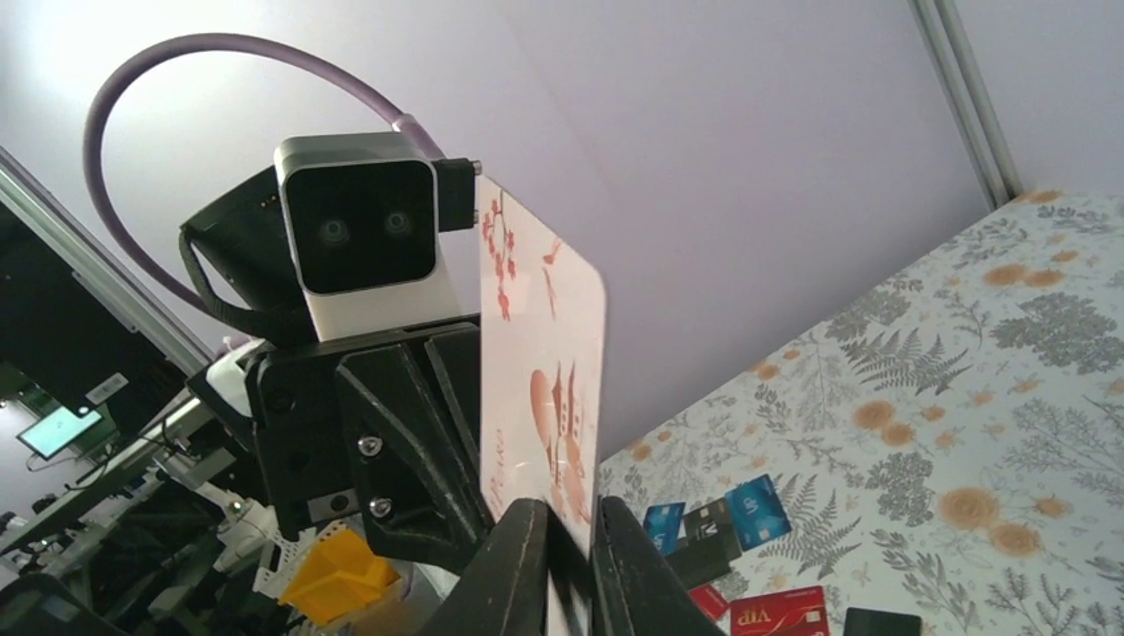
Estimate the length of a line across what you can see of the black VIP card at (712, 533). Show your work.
True size ≈ 5.1 cm
Opposite edges: (688, 540), (734, 527)
Size in the image = √((734 − 688)² + (540 − 527)²) = 48 px
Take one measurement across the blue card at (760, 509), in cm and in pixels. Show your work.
True size ≈ 5.2 cm
Opposite edges: (733, 522), (779, 502)
Size in the image = √((779 − 733)² + (522 − 502)²) = 50 px
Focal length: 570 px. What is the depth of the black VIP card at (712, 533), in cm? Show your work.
Distance = focal length × true size ÷ size in the image = 570 × 5.1 ÷ 48 = 60.6 cm
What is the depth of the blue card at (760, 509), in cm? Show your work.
Distance = focal length × true size ÷ size in the image = 570 × 5.2 ÷ 50 = 59.3 cm
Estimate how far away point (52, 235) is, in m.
0.681
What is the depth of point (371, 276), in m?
0.176
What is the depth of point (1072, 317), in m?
0.549
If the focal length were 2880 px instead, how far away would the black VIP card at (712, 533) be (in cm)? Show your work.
Distance = focal length × true size ÷ size in the image = 2880 × 5.1 ÷ 48 = 306.0 cm
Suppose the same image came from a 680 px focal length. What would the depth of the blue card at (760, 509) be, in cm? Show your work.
Distance = focal length × true size ÷ size in the image = 680 × 5.2 ÷ 50 = 70.7 cm
